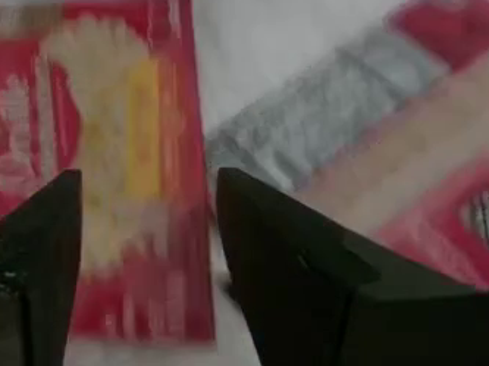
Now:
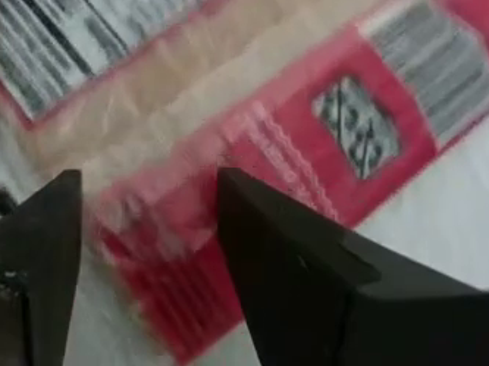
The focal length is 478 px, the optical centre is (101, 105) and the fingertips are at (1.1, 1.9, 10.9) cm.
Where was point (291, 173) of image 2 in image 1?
[450, 264]
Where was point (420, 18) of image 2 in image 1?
out of view
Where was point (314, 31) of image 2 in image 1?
[454, 155]
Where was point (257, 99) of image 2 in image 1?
[413, 208]
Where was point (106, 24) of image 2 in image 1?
[288, 155]
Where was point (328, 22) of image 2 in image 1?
[464, 148]
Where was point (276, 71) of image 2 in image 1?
[426, 186]
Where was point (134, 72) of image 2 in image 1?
[313, 190]
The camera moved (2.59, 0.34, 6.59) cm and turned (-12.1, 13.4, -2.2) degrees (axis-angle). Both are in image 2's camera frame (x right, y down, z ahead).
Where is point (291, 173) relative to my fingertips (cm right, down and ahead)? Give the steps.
In image 1: (450, 264)
Lens distortion: small, but the shift is too small to rely on once the turn is undone
Estimated depth ≈ 11.4 cm
Right of the camera = (x − centre x) × depth / focal length = (291 − 101) × 11.4 / 478 = 4.5 cm
Down from the camera = (y − centre y) × depth / focal length = (173 − 105) × 11.4 / 478 = 1.6 cm
From the fingertips = (right, down, depth) − fingertips = (4.5, 1.6, 11.4) − (1.1, 1.9, 10.9) = (3.4, -0.3, 0.5) cm
Between the fingers? maybe
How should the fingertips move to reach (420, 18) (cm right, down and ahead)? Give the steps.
In image 1: out of view, so can't triangulate
Estimated depth ≈ 13.1 cm
Right of the camera ≈ 8.9 cm
Down from the camera ≈ -2.4 cm
From the fingertips = (right, down, depth) − fingertips = (8.9, -2.4, 13.1) − (1.1, 1.9, 10.9) = (7.8, -4.3, 2.2) cm
Between the fingers? no
